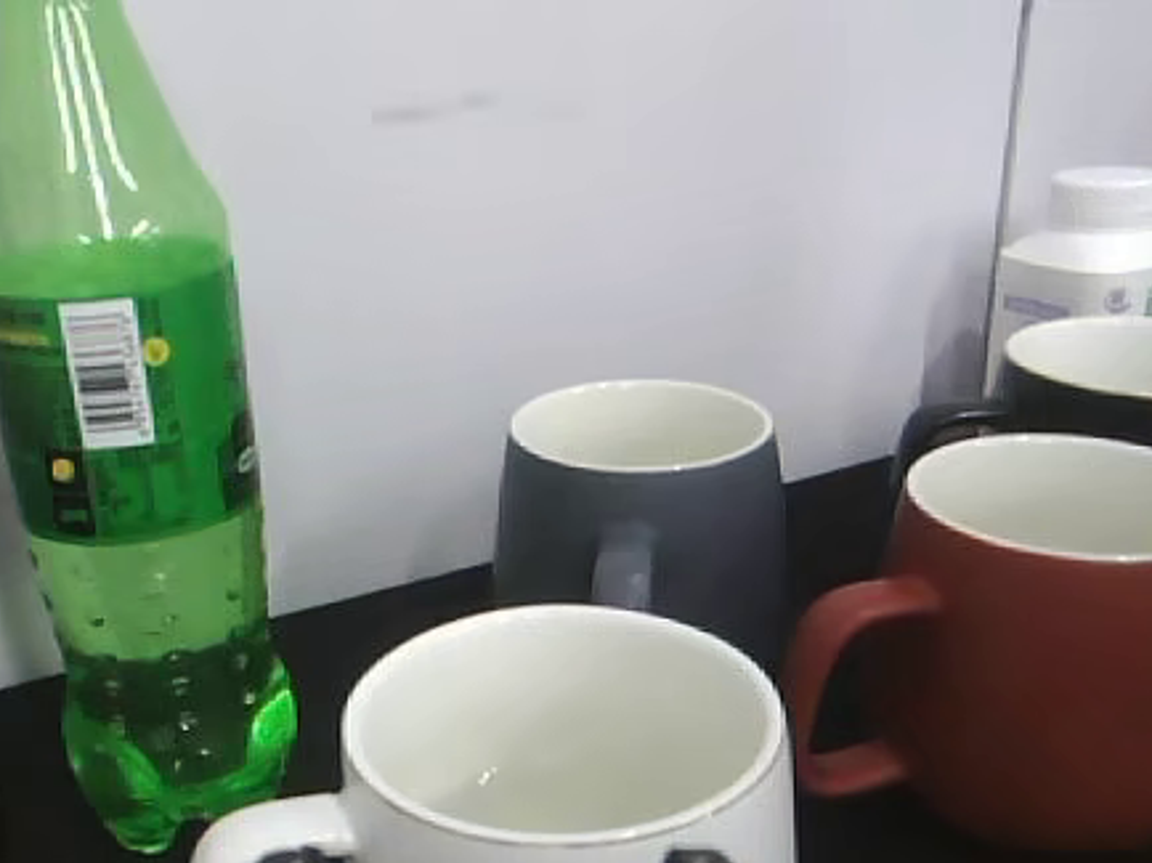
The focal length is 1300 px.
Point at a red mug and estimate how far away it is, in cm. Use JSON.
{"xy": [1055, 651], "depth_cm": 30.2}
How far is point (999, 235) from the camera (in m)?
0.558
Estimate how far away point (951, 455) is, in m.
0.355
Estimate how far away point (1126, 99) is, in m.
0.562
